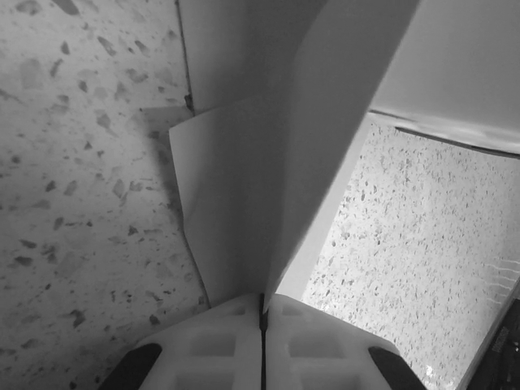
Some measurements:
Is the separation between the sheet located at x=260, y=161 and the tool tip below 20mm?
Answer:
No
